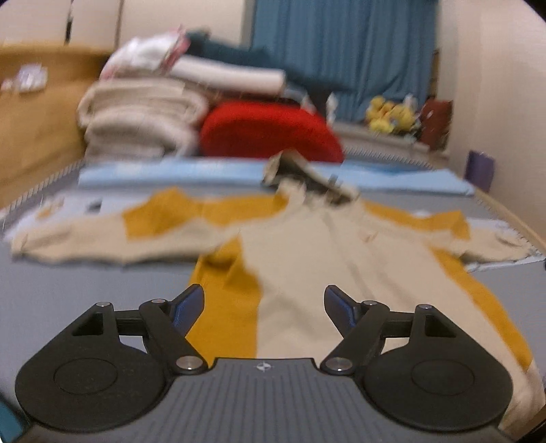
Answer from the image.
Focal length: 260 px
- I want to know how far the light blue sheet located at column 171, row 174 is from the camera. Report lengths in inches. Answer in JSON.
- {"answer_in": 33.4}
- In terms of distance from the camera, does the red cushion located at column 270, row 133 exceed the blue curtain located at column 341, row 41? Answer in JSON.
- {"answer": false}
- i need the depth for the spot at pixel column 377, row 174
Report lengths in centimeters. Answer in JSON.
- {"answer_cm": 103.6}
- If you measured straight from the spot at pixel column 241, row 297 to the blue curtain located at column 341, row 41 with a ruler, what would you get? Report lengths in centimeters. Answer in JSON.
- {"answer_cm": 227.7}
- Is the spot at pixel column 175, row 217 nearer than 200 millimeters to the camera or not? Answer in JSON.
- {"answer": false}
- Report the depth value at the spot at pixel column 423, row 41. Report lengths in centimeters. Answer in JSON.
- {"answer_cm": 157.5}
